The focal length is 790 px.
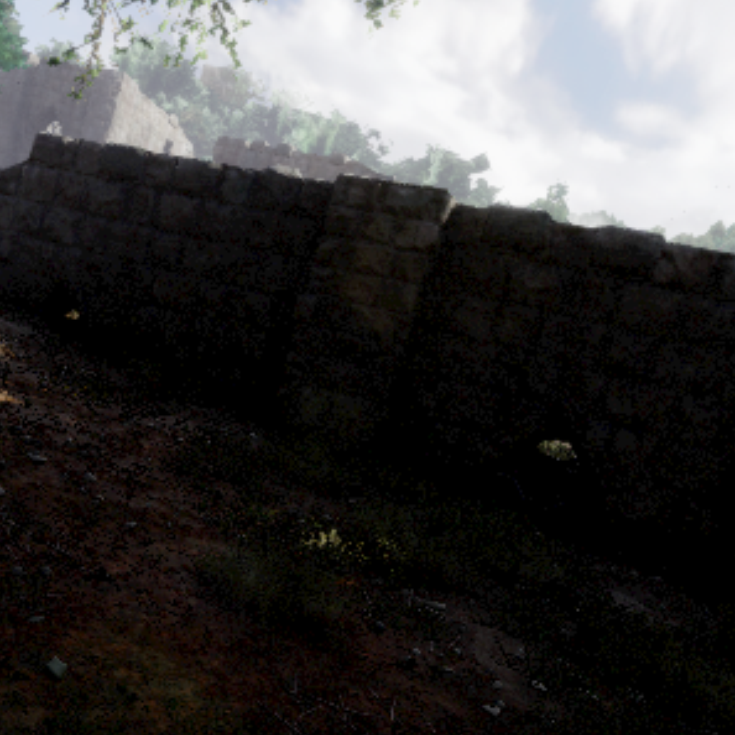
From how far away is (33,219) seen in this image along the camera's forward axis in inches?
432

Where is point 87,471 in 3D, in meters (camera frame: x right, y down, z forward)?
(-1.93, 0.71, 5.20)

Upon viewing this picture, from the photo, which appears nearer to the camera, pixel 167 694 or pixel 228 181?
pixel 167 694

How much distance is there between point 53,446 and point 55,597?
237 centimetres

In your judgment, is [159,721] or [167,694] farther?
[167,694]

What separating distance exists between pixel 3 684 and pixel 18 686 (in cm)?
5

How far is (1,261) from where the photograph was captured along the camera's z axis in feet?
36.3

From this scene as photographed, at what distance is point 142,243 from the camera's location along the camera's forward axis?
10426 mm

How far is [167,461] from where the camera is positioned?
5729mm

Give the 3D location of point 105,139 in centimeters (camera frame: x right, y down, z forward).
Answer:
(-1107, -925, 3362)

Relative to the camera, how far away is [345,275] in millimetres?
9164

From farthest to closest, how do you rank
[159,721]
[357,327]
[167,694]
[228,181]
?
[228,181], [357,327], [167,694], [159,721]

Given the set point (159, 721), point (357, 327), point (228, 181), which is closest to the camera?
point (159, 721)

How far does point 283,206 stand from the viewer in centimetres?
989

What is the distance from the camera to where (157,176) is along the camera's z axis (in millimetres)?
10464

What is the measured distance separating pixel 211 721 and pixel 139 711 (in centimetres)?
28

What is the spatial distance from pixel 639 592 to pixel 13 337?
22.7 feet

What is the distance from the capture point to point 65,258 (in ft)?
35.3

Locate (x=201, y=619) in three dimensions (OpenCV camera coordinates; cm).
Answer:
(-80, 120, 358)

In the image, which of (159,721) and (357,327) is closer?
(159,721)

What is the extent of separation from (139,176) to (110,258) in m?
1.11

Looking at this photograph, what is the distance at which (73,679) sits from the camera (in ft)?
8.71

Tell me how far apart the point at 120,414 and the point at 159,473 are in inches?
58.1
